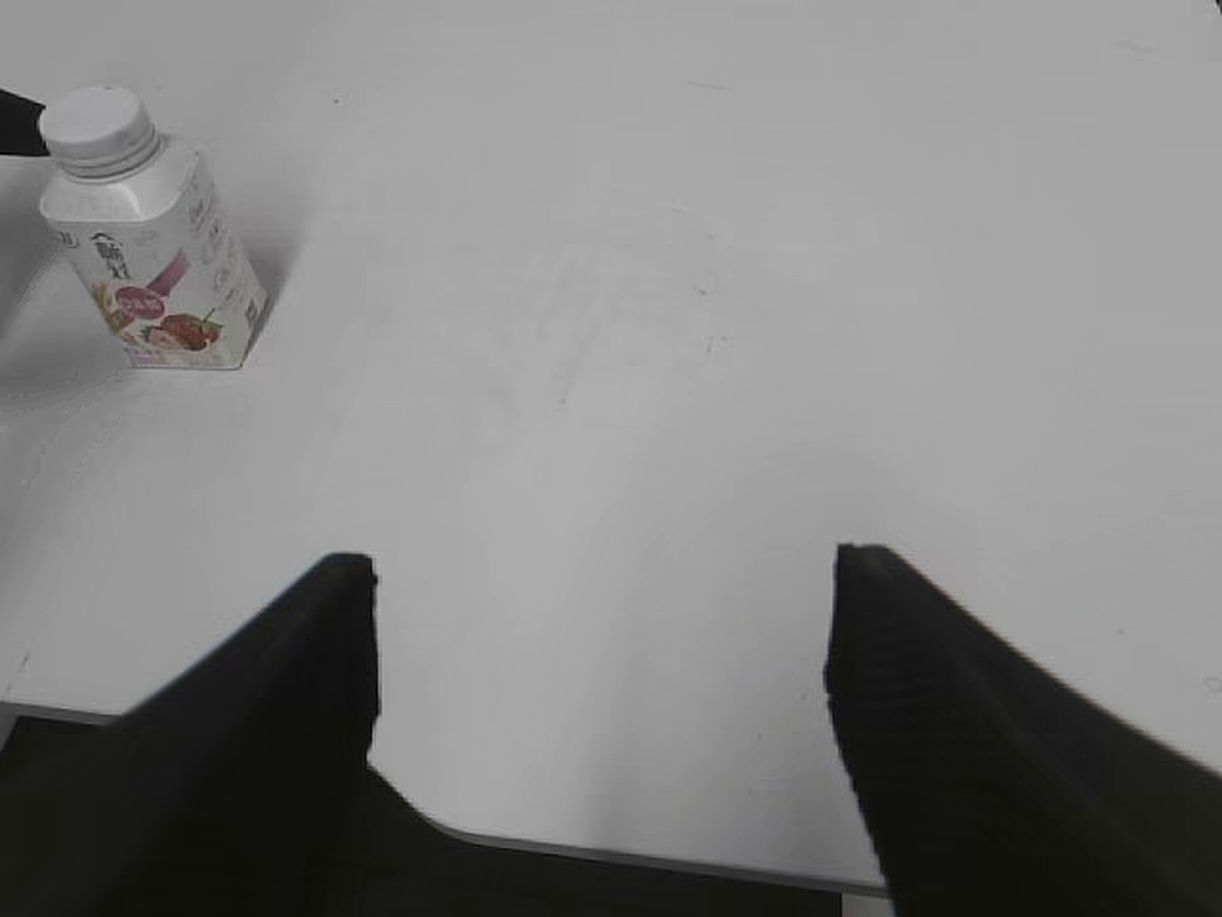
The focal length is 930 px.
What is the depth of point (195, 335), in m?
0.422
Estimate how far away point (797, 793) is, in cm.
32.3
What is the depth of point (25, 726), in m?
0.349
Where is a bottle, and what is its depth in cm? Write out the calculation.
Position in the image: (153, 241)
Opposite edges: (75, 93), (213, 369)
Span in the image = √((213 − 75)² + (369 − 93)²) = 309 px
Physical span ≈ 12.6 cm
Distance from the camera = focal length × physical span / span in the image = 930 × 12.6 / 309 = 37.9 cm
